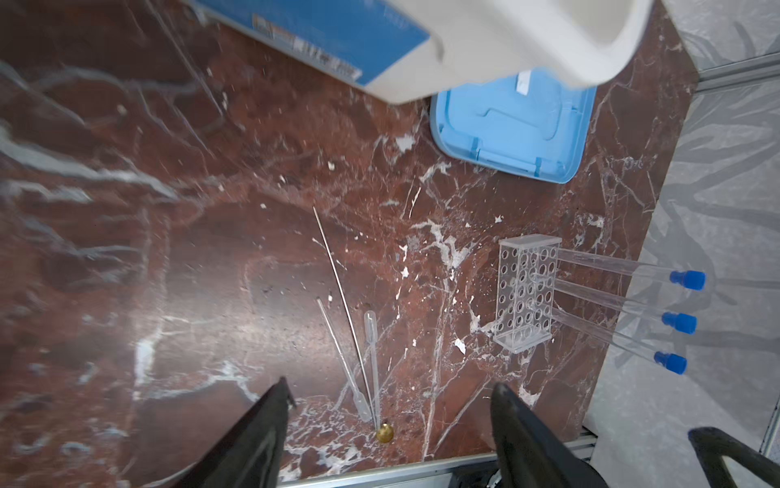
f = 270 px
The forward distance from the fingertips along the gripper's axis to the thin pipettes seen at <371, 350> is 15.2 cm.
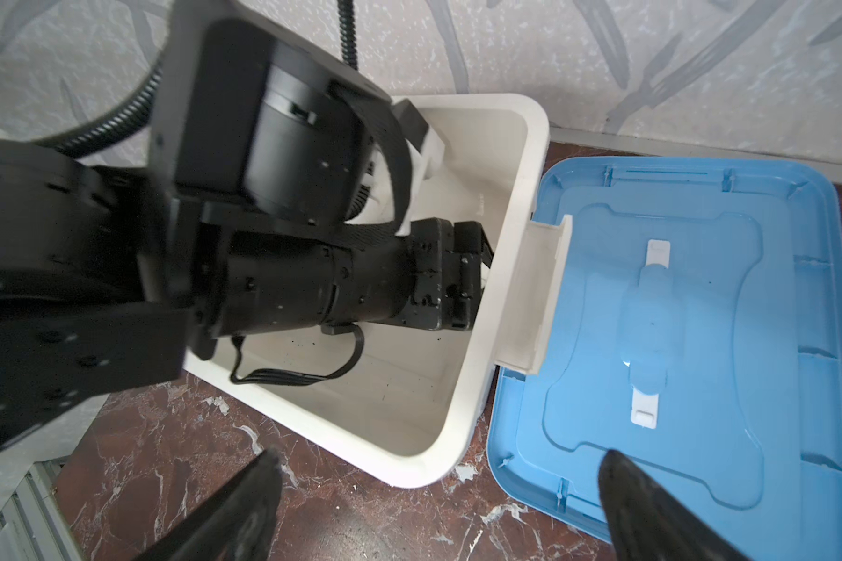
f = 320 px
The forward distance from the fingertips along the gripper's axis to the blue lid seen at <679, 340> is 16.5 cm.
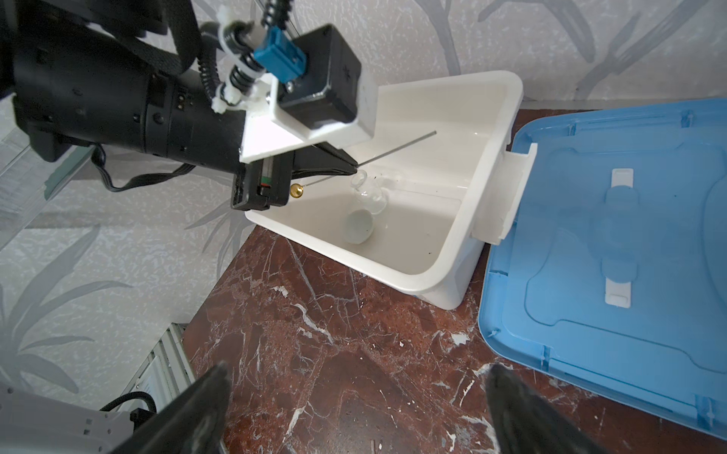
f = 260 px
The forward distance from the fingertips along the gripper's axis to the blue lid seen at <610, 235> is 19.5 cm.
